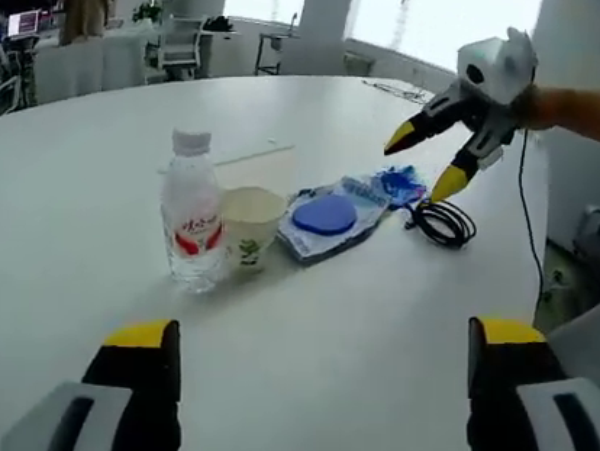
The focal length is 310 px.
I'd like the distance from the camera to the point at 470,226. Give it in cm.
51.0 cm
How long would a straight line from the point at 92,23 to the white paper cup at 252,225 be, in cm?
257.6 cm
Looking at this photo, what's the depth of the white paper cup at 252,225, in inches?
12.0 in
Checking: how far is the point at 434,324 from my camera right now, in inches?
12.8 in
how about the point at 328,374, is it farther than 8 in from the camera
yes
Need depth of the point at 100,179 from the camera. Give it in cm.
43.0 cm
